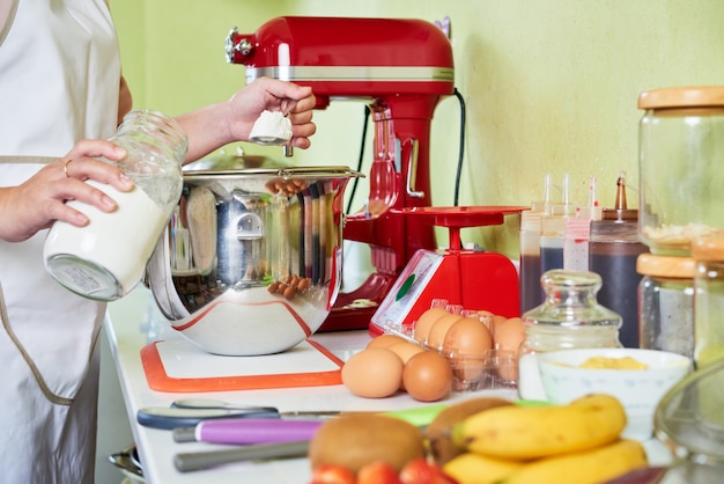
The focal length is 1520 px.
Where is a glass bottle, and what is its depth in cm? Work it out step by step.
Location: (134, 217)
Opposite edges: (76, 293), (174, 119)
Span in pixels = √((174 − 76)² + (293 − 119)²) = 200 px
Real span ≈ 20.2 cm
Depth = focal length × real span ÷ span in pixels = 1520 × 20.2 ÷ 200 = 153.5 cm
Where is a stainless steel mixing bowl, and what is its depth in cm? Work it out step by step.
Location: (251, 257)
Opposite edges: (177, 329), (346, 167)
Span in pixels = √((346 − 177)² + (329 − 167)²) = 234 px
Real span ≈ 27.5 cm
Depth = focal length × real span ÷ span in pixels = 1520 × 27.5 ÷ 234 = 178.6 cm
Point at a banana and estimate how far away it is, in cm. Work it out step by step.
Location: (543, 429)
Opposite edges: (452, 440), (623, 419)
Span in pixels = √((623 − 452)² + (440 − 419)²) = 172 px
Real span ≈ 13.5 cm
Depth = focal length × real span ÷ span in pixels = 1520 × 13.5 ÷ 172 = 119.3 cm
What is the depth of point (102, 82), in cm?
201.9
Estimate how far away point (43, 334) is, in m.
1.901
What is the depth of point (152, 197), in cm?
157.2
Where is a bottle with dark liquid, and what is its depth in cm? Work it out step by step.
Location: (619, 262)
Opposite edges: (619, 176), (626, 345)
Span in pixels = √((626 − 619)² + (345 − 176)²) = 169 px
Real span ≈ 17.5 cm
Depth = focal length × real span ÷ span in pixels = 1520 × 17.5 ÷ 169 = 157.4 cm
